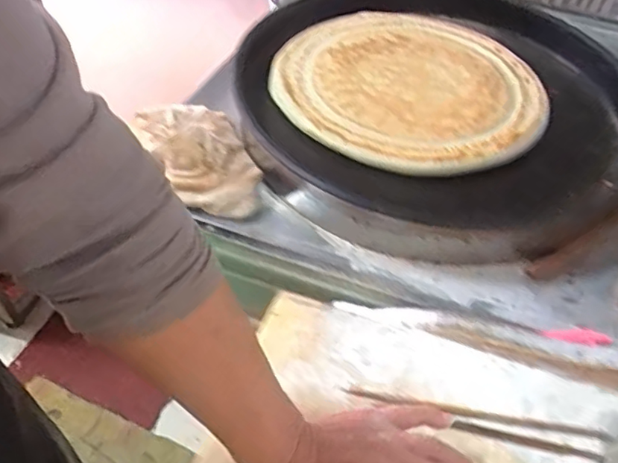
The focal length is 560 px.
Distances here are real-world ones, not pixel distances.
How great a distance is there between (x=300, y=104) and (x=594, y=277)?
41.2 cm

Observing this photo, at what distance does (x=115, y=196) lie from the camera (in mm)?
319

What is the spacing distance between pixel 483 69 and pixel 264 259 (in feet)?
1.434

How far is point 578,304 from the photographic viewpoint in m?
0.583

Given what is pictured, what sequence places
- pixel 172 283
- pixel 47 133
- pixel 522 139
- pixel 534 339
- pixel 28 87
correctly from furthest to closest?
pixel 522 139 > pixel 534 339 > pixel 172 283 > pixel 47 133 > pixel 28 87

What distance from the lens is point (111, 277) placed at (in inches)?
12.80

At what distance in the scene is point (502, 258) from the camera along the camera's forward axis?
0.615 meters

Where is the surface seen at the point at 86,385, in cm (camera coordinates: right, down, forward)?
(-53.8, 37.2, 138.7)

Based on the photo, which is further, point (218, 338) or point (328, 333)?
point (328, 333)

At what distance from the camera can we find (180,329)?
349 millimetres

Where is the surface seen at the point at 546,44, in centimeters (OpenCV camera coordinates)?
(37.4, -29.4, 86.9)

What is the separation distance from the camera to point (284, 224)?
654 millimetres

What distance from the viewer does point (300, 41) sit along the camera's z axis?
83.9 centimetres

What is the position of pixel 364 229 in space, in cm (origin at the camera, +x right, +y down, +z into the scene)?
(6.2, -0.3, 62.4)

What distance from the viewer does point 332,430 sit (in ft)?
1.369

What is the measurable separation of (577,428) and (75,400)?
3.741 ft

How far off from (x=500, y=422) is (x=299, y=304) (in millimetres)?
217

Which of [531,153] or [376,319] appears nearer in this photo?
[376,319]

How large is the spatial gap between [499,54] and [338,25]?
0.250 meters

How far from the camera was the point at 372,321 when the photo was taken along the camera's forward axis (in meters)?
0.563

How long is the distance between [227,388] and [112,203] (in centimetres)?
14.1

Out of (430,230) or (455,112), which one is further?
(455,112)

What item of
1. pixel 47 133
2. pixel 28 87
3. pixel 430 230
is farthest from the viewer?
pixel 430 230
